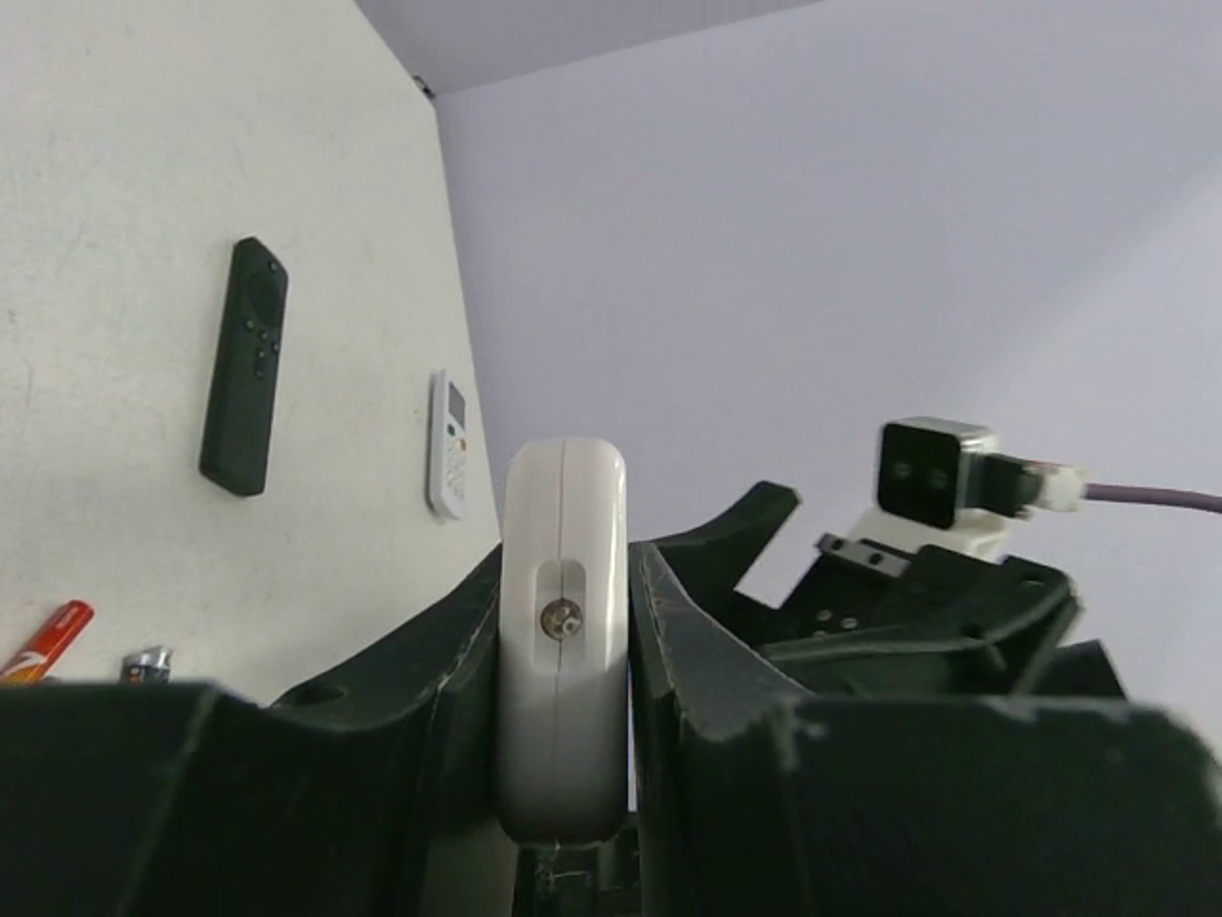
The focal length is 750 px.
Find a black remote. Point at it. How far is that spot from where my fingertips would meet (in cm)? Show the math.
Where the fingertips would meet: at (581, 553), depth ≈ 14.9 cm
Black remote: at (249, 352), depth ≈ 40.4 cm
Forward = object depth - fingertip depth = 40.4 - 14.9 = 25.5 cm
Right of the fingertips ≈ -18.9 cm
Down from the fingertips ≈ -7.9 cm
Total distance = √(forward² + right² + down²) = √(25.5² + (-18.9)² + (-7.9)²) = 32.7 cm
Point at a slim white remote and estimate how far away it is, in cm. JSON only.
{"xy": [447, 438], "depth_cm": 66.7}
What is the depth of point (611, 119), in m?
0.863
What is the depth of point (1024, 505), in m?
0.292
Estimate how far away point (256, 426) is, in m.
0.401
